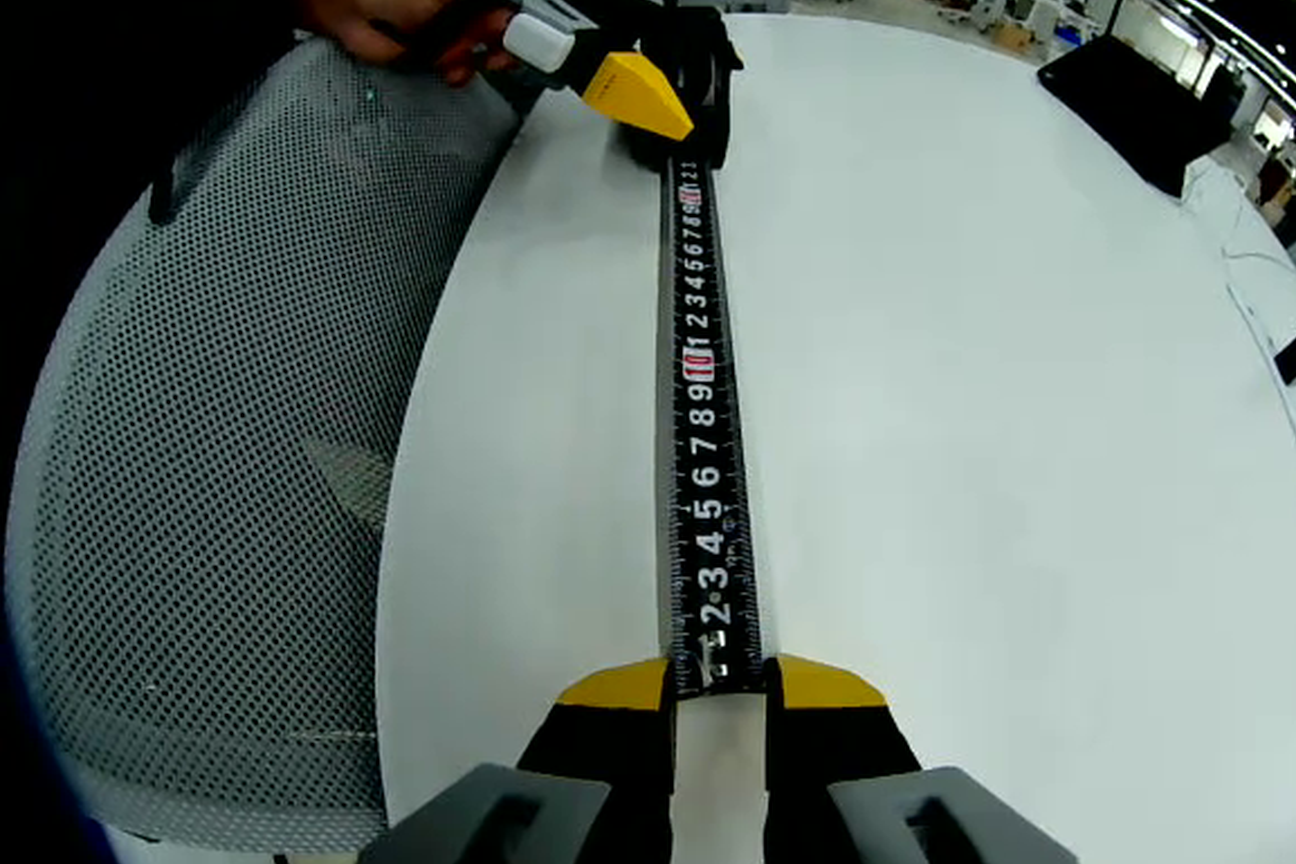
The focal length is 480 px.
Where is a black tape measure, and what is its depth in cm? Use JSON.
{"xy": [713, 649], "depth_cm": 10.8}
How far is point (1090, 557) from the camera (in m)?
0.14
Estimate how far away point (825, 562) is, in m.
0.14
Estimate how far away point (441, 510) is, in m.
0.15
